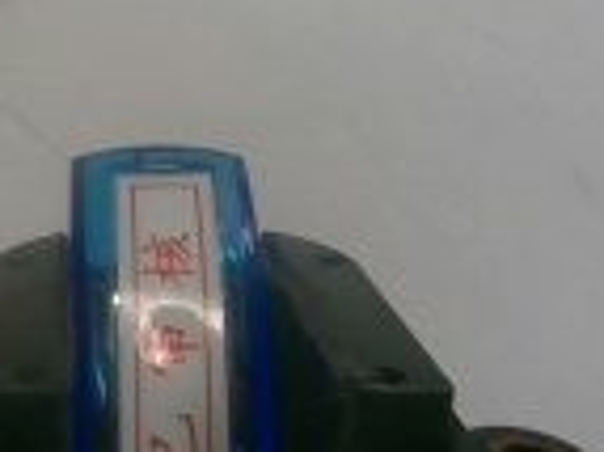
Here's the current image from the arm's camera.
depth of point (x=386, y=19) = 27.0 cm.
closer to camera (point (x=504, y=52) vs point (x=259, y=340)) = Point (x=259, y=340).
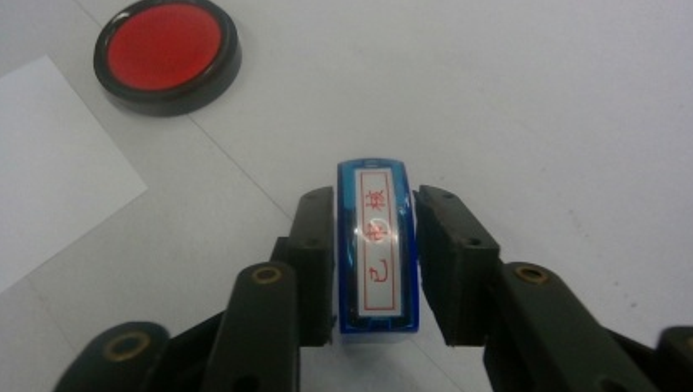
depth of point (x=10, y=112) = 17.4 cm.
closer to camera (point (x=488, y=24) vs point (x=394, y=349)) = Point (x=394, y=349).
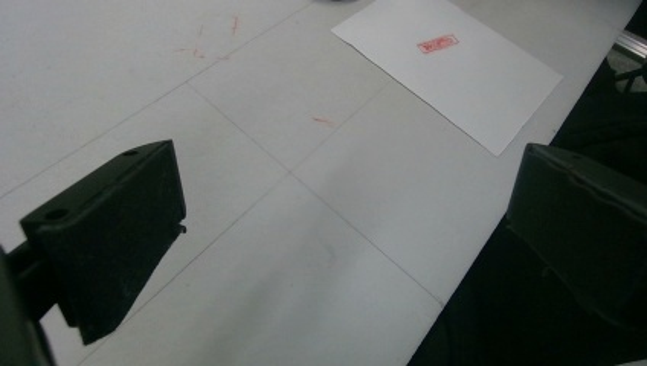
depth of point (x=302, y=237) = 17.4 cm.
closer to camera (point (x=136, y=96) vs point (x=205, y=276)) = Point (x=205, y=276).
